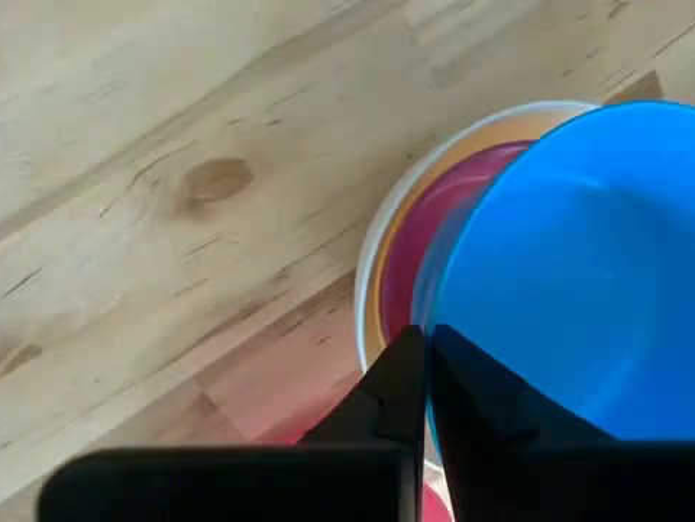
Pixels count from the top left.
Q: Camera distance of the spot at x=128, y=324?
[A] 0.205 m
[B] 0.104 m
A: A
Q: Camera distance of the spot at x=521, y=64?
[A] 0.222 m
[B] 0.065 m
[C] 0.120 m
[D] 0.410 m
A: A
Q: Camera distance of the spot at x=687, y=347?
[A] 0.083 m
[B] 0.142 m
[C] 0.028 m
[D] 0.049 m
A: B
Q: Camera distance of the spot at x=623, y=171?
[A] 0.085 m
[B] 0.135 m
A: B
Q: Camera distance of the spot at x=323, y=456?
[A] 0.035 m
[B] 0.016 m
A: A
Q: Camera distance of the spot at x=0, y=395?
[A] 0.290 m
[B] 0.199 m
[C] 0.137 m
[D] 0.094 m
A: B
